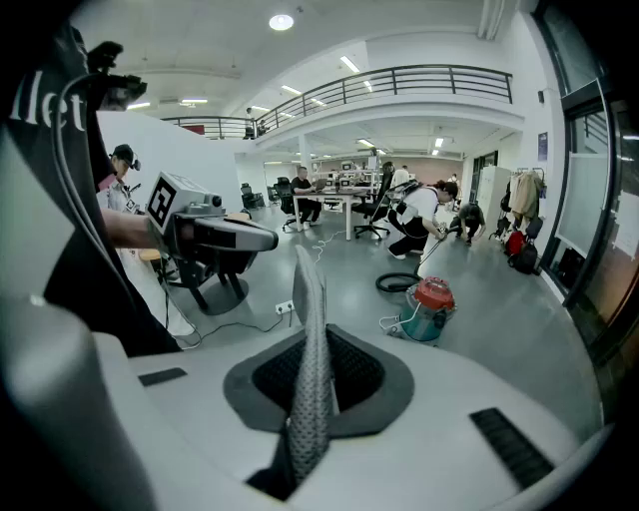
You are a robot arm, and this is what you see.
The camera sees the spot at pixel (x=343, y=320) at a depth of 112.9 cm.
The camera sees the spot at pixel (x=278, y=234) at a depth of 299.7 cm.
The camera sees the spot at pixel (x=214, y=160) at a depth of 282.7 cm.
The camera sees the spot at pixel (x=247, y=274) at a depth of 175.3 cm.
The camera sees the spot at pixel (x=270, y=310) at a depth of 124.5 cm.
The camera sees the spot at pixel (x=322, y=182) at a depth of 269.8 cm.
